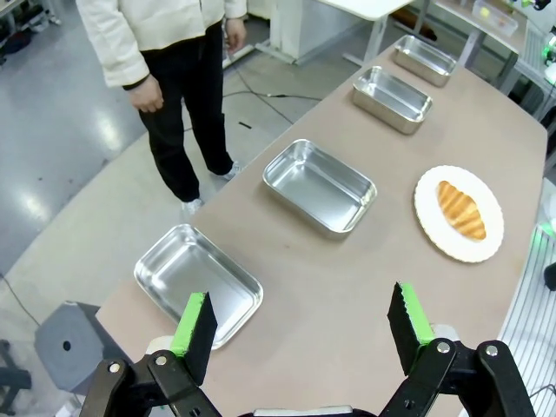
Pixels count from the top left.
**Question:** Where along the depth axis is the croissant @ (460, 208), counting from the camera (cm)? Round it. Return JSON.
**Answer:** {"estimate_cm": 54}

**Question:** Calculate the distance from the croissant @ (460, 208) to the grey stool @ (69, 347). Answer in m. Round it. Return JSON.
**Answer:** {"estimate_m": 1.18}

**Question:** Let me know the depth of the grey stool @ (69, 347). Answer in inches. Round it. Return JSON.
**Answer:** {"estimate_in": 33}

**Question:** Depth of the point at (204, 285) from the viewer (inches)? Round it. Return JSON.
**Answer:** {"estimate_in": 20}

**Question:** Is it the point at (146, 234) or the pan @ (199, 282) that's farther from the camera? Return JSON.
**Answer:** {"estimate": "point at (146, 234)"}

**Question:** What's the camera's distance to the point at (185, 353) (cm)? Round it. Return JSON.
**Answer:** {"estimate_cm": 10}

